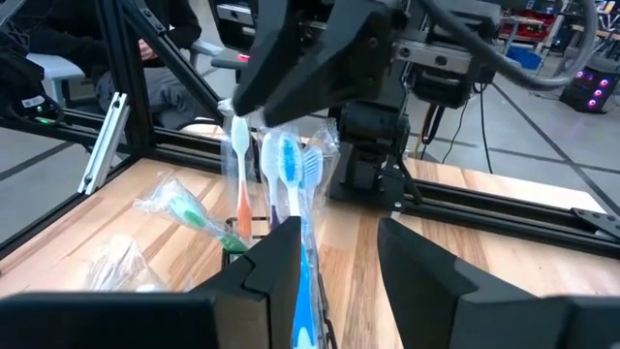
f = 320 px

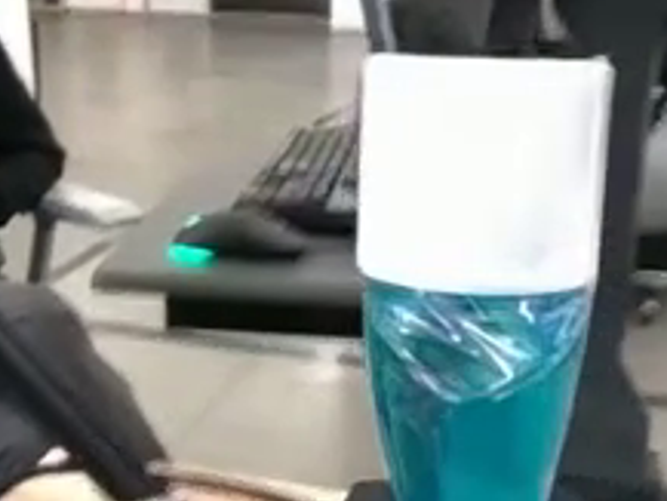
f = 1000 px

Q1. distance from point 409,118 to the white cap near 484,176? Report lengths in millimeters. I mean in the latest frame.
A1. 8 millimetres

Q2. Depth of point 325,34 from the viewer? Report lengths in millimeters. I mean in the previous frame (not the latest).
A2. 163 millimetres

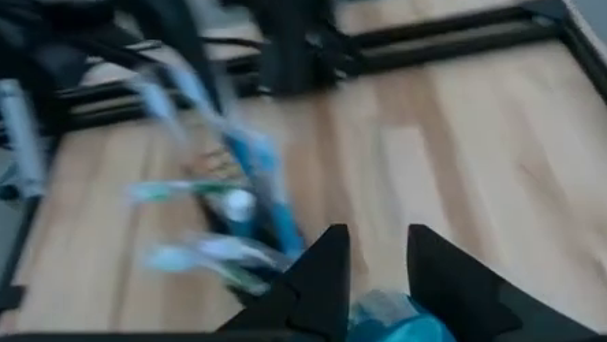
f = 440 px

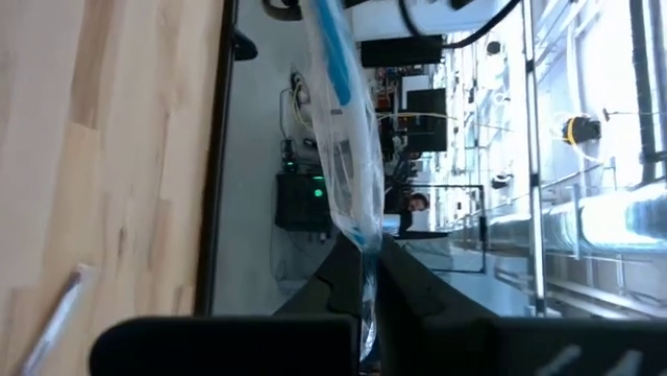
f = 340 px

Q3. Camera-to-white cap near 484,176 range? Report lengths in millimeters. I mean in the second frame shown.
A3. 85 millimetres

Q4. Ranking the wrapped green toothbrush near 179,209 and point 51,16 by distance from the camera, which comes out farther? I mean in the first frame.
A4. point 51,16

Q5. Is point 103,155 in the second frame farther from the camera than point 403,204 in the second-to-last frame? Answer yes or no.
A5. yes

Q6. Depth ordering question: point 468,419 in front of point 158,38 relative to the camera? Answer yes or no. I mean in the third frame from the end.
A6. yes

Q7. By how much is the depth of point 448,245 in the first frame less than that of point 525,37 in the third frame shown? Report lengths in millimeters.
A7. 170 millimetres

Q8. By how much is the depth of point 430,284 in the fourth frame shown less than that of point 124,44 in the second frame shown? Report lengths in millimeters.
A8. 5024 millimetres

